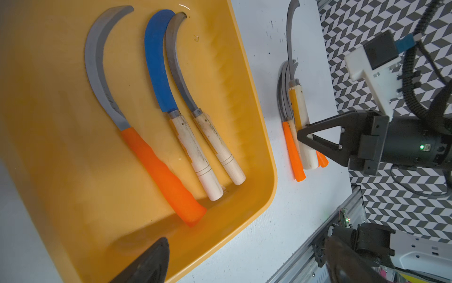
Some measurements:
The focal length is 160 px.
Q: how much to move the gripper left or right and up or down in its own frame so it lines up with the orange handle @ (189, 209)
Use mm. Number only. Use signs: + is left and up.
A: (62, -80)
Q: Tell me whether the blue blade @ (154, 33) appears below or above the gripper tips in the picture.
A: above
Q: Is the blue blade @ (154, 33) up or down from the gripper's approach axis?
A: up
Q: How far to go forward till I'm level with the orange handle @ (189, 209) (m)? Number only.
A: 0.095
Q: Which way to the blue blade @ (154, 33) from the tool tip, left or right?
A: left
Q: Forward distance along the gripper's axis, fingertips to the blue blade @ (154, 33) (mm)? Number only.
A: 203
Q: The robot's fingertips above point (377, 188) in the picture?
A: no
